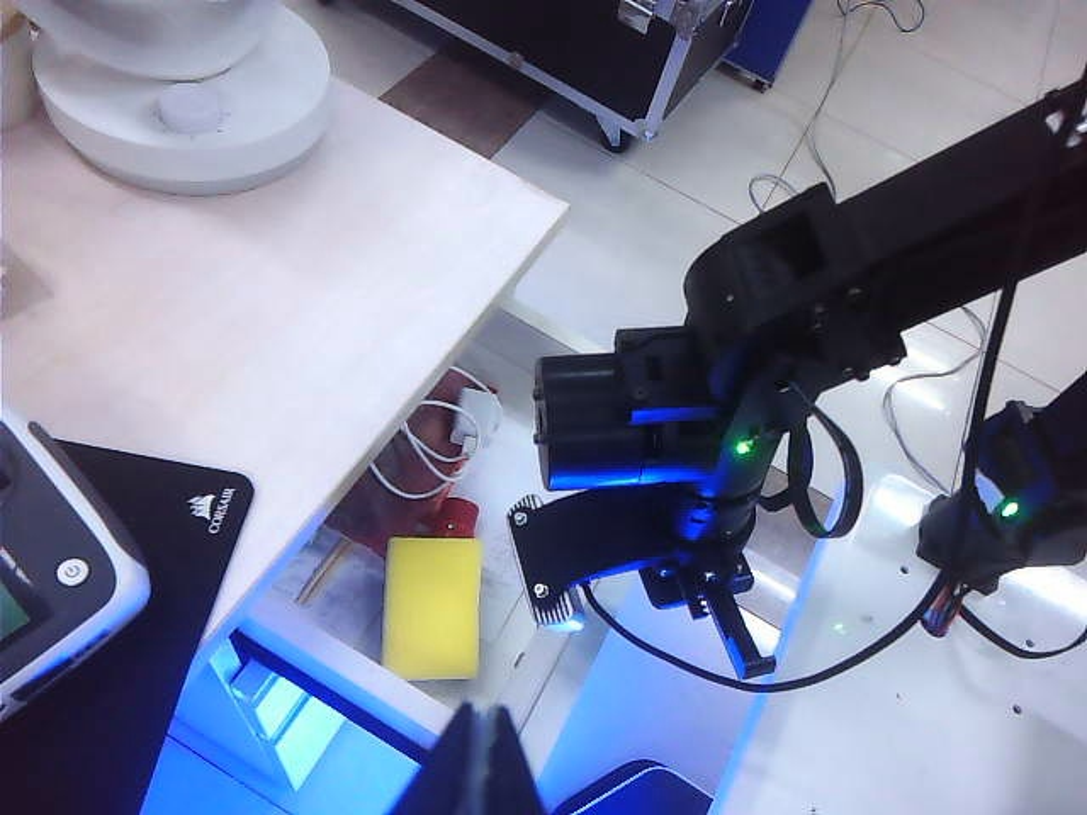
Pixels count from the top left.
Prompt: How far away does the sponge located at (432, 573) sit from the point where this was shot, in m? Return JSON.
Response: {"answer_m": 0.579}

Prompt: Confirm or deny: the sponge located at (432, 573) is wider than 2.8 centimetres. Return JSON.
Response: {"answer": true}

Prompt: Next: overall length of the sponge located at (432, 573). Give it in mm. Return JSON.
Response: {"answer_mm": 100}

